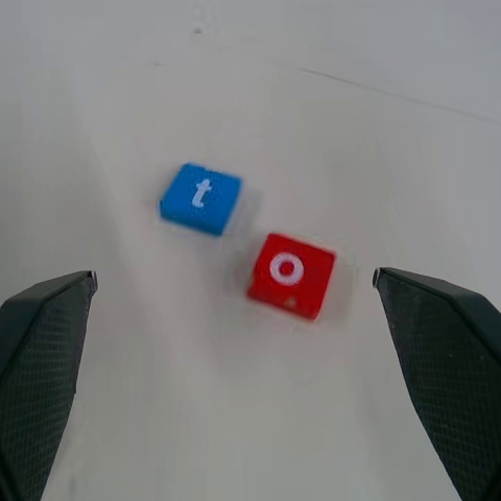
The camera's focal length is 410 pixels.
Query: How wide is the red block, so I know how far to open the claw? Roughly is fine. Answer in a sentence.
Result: To grasp the red block, the gripper must open about 3 centimeters.
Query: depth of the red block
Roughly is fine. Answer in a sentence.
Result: Seen from the camera, the red block lies at a depth of 17 centimeters.
